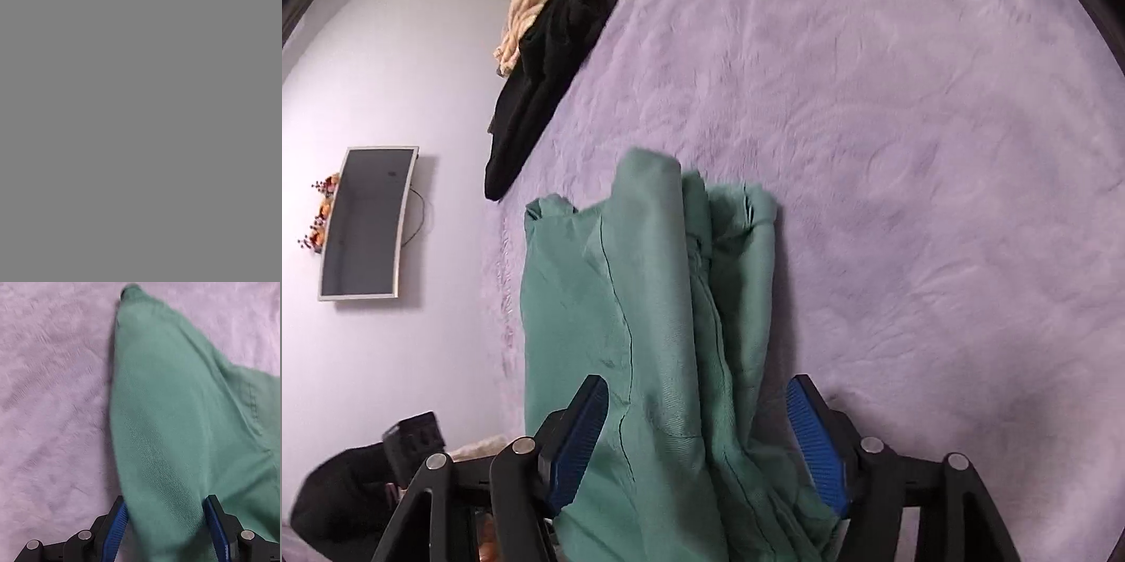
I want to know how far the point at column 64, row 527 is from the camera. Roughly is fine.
131 mm
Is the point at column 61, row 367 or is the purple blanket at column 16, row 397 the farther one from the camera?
the point at column 61, row 367
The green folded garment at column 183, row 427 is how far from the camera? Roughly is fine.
148 mm
